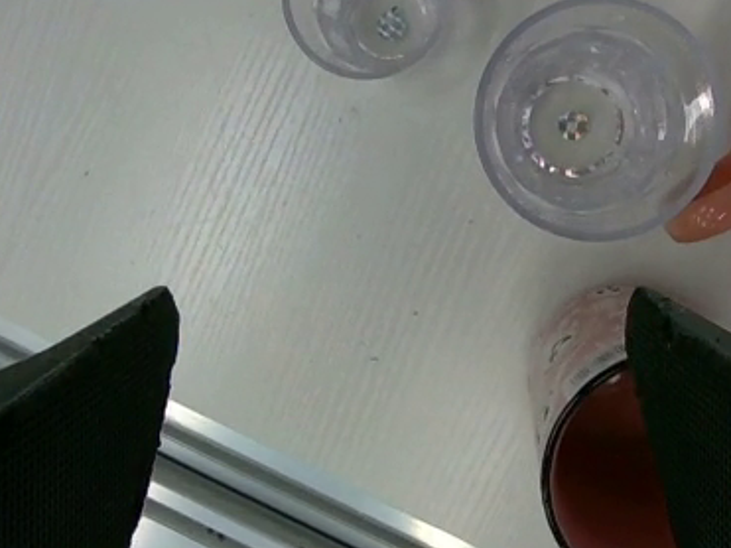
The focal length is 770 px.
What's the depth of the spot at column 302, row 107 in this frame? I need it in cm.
It's about 35.6 cm away.
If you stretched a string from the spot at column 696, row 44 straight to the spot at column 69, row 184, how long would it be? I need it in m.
About 0.301 m apart.
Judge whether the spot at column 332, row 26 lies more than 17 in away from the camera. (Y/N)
N
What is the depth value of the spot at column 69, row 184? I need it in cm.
It's roughly 38.2 cm from the lens.
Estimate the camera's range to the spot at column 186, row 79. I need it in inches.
It's about 14.3 in away.
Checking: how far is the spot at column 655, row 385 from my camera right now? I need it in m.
Estimated at 0.131 m.
